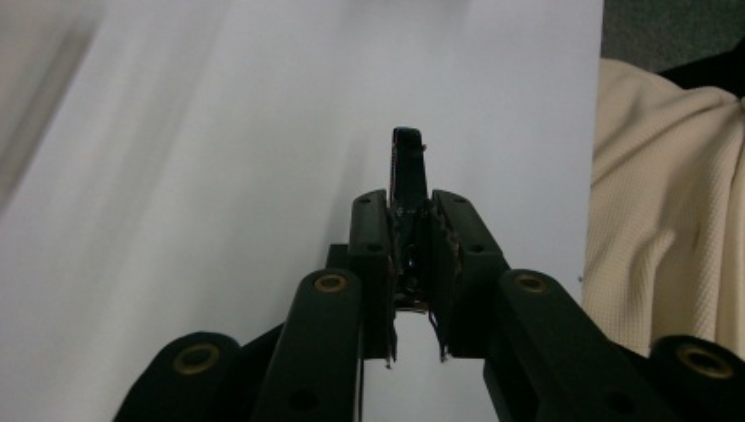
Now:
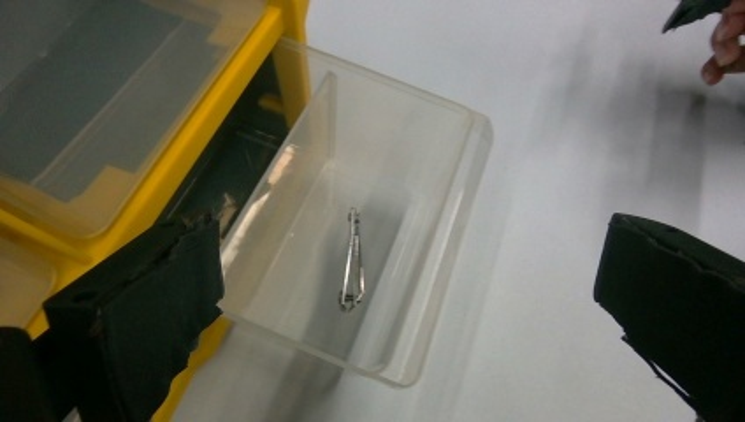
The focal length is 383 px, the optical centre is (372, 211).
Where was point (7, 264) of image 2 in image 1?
moved
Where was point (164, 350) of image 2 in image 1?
on the gripper
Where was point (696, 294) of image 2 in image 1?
on the gripper
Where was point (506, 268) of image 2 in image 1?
[217, 76]
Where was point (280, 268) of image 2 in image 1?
out of view
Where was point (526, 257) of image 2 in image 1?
[242, 62]
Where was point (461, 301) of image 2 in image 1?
[156, 120]
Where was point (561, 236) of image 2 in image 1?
[290, 33]
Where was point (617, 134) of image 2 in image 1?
out of view
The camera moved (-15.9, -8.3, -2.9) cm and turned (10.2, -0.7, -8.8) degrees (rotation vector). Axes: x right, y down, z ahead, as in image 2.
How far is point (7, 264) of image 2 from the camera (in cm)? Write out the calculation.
Match in image 1: it moved, so can't triangulate
Estimated depth ≈ 9.0 cm
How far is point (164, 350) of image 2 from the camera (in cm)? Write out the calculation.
Match in image 1: it moves with the camera, so can't triangulate
Estimated depth ≈ 6.8 cm
